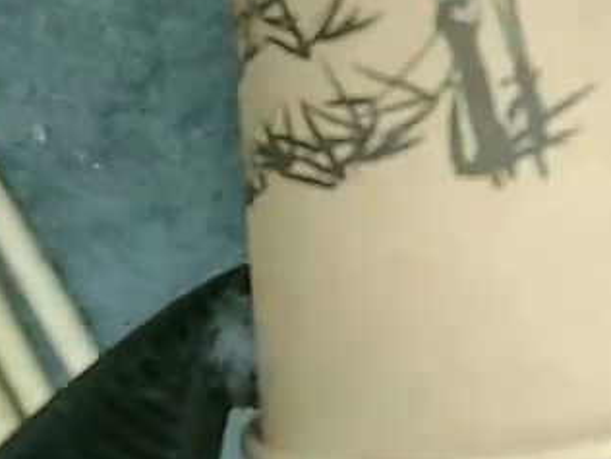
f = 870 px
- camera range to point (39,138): 16.4 cm
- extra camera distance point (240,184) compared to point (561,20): 6.9 cm
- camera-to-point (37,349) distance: 16.8 cm
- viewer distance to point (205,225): 16.1 cm
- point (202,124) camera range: 15.9 cm
